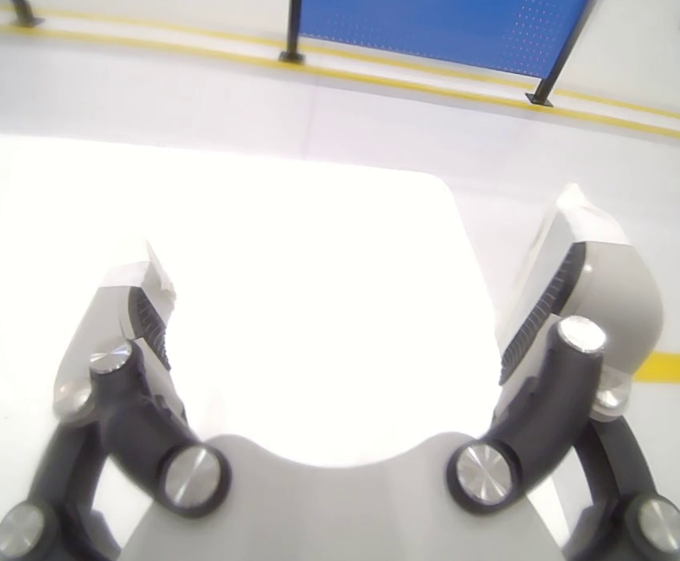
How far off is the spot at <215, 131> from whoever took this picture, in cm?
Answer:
149.7 cm.
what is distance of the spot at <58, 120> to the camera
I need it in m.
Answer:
1.424 m.
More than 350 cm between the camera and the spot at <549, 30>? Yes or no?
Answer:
No.
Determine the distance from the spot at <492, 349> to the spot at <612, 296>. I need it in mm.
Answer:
261 mm.
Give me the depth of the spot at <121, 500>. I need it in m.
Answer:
0.237 m.
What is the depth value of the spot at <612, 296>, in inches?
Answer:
3.1 in.
